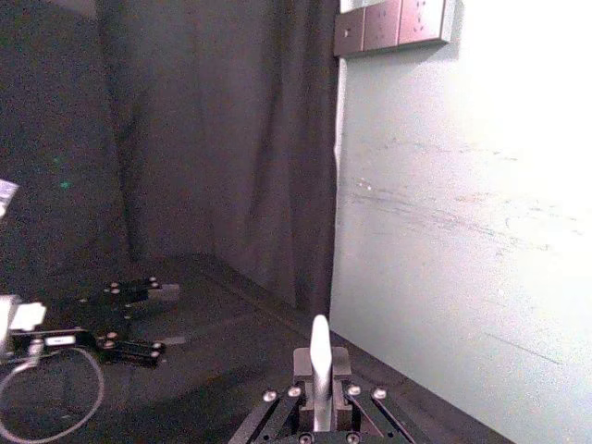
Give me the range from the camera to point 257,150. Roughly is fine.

Approximately 802 millimeters.

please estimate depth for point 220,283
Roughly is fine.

Approximately 690 millimeters.

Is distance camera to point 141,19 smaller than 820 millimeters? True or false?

True.

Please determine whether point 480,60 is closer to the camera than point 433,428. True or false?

False.

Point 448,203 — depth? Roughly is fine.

Approximately 704 millimeters.

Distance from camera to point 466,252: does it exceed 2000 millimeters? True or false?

False.

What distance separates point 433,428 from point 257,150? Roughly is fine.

Approximately 604 millimeters.

